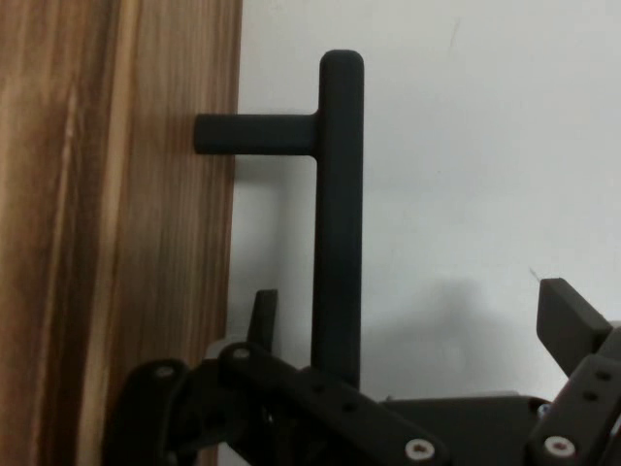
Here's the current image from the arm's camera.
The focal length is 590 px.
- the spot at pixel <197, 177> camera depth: 197 mm
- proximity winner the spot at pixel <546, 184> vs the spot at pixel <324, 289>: the spot at pixel <324, 289>
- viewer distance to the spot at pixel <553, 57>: 253 mm
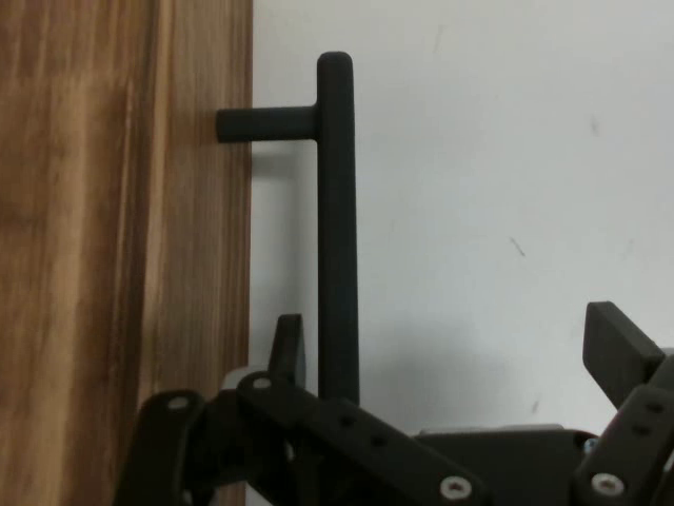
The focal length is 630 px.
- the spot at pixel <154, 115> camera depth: 194 mm
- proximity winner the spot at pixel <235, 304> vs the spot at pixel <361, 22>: the spot at pixel <235, 304>
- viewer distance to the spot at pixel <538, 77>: 313 mm
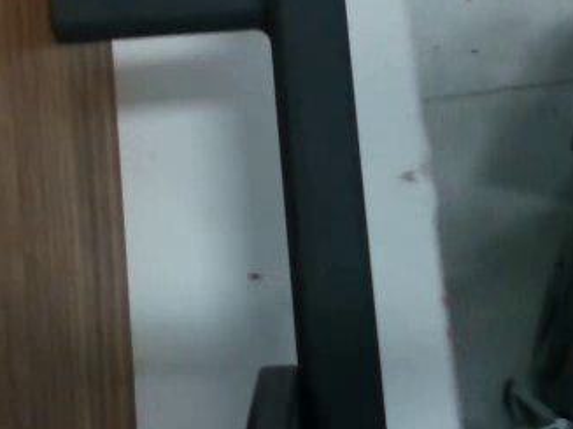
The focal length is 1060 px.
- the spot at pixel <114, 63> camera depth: 271 mm
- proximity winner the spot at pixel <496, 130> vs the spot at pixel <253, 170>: the spot at pixel <253, 170>
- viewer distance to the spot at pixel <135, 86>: 271 mm
